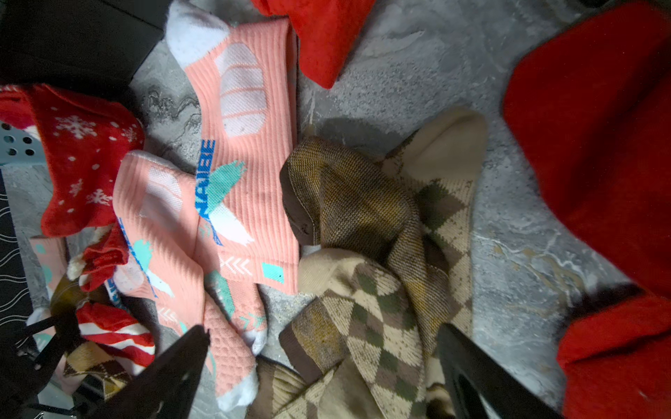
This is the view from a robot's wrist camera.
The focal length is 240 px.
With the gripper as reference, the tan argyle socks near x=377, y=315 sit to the right.
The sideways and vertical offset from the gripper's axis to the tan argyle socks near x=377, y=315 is 3.0 cm right and 3.3 cm down.
